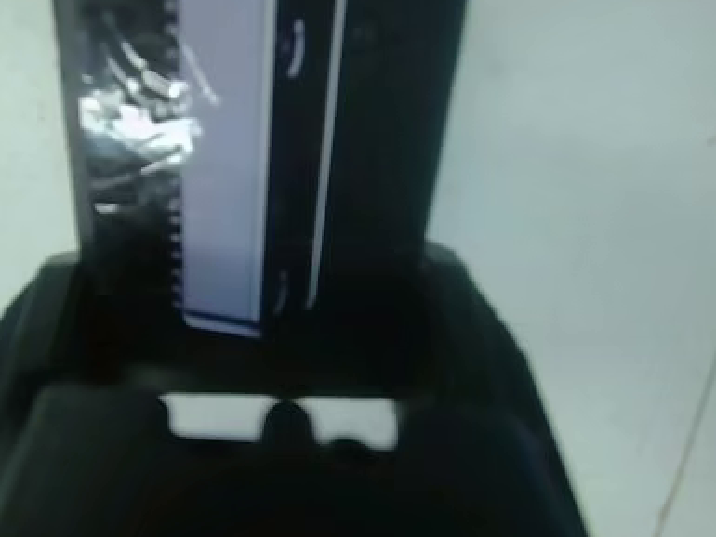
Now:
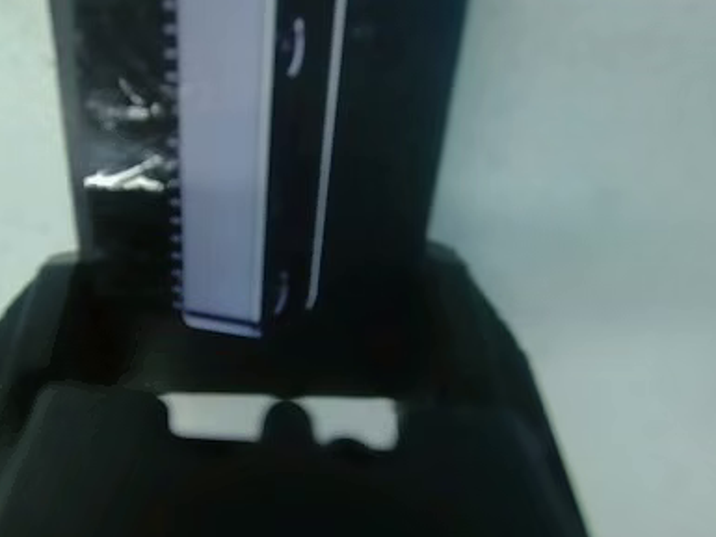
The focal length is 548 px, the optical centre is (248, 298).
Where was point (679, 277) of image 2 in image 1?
[552, 122]
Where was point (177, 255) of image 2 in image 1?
moved
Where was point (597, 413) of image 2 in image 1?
[494, 228]
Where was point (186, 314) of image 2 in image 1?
moved
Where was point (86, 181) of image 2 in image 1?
moved
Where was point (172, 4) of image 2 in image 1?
moved
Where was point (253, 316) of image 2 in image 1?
moved
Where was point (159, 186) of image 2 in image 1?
moved
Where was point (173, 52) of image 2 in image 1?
moved
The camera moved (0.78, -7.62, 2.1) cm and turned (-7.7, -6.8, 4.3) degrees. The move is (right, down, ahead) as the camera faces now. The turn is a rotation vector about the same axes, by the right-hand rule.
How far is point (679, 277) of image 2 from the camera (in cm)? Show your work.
Match in image 1: (552, 122)
Lens distortion: small
Corrected for the turn = (552, 122) rotated by (7.7, 6.8, -4.3) degrees = (646, -11)
Parallax in y = -11 - 277 = -288 px
Pixels from centre = -11 - 298 = -309 px
Depth = (focal length × move down - pixels from centre × move ahead) / parallax = (548 × (-7.62) - (-309) × 2.1) / (-288) = (-4175.76 - (-648.9)) / (-288) = -3526.86 / (-288) = 12.2 cm
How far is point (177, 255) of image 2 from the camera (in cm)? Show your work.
Match in image 1: it moved, so can't triangulate
Depth ≈ 9.1 cm
